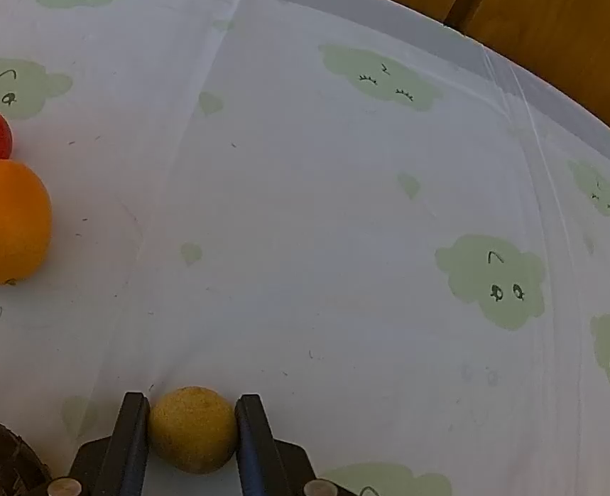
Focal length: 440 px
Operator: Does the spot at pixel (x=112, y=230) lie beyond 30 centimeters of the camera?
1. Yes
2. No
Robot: 2
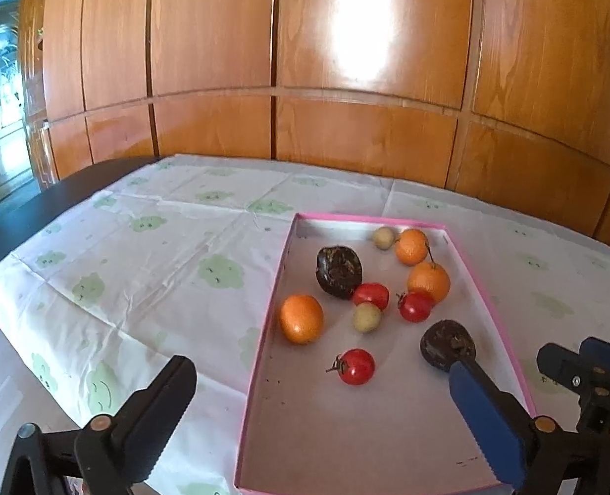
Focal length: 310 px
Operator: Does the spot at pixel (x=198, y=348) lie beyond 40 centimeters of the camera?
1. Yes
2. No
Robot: 2
